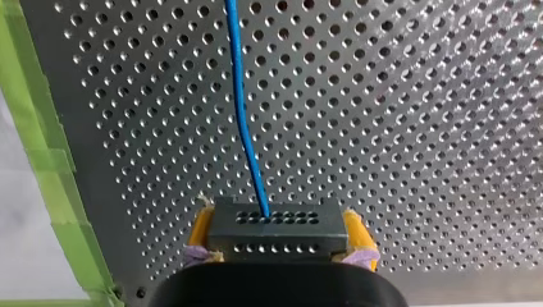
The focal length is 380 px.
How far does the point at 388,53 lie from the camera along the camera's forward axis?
1.024 feet

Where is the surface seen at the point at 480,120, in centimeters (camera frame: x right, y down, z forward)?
(18.3, -3.8, 34.1)

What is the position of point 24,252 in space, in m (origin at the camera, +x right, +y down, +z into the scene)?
(-0.285, 0.102, 0.444)

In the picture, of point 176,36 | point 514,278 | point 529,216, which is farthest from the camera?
point 514,278

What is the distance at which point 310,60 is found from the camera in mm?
318

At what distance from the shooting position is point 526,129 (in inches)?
13.58

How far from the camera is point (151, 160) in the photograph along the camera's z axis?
0.371m

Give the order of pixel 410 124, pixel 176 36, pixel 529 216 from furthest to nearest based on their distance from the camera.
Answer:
pixel 529 216 > pixel 410 124 > pixel 176 36

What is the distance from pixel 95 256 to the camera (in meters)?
0.441

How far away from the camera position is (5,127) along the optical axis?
0.355m

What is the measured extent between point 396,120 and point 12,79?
13.13 inches

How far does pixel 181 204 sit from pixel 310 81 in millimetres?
182

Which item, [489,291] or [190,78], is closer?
[190,78]

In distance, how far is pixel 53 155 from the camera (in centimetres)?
36.9

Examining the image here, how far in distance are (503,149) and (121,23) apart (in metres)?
0.349

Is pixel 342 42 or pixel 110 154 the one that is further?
pixel 110 154

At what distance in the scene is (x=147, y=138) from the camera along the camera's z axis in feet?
1.171

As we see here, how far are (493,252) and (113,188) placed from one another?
0.411 metres

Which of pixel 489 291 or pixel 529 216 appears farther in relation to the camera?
pixel 489 291

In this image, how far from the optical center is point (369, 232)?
41.3 cm

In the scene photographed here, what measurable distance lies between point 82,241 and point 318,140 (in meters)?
0.284

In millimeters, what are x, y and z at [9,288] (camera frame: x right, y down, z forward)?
(-330, 156, 482)

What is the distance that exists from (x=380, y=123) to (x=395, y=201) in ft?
0.300
